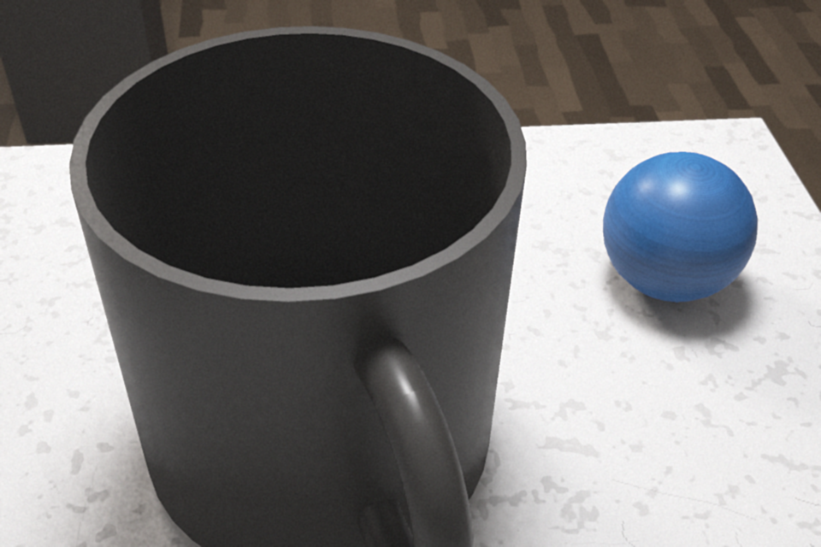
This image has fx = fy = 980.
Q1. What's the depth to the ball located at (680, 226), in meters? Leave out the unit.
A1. 0.258

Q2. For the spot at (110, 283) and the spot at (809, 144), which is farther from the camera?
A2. spot at (809, 144)

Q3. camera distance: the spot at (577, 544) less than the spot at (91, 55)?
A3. Yes.

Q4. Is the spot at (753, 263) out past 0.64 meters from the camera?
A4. No.

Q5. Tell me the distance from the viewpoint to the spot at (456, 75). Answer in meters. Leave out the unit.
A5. 0.210

